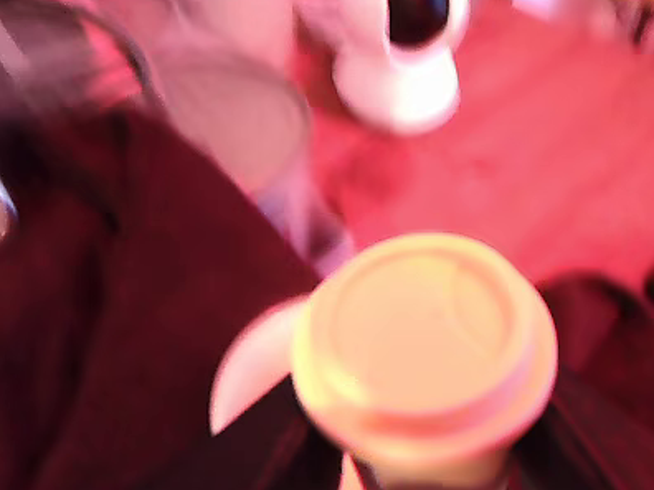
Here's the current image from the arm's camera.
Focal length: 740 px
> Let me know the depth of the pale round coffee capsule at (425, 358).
92 millimeters
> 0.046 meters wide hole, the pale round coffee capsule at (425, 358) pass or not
yes
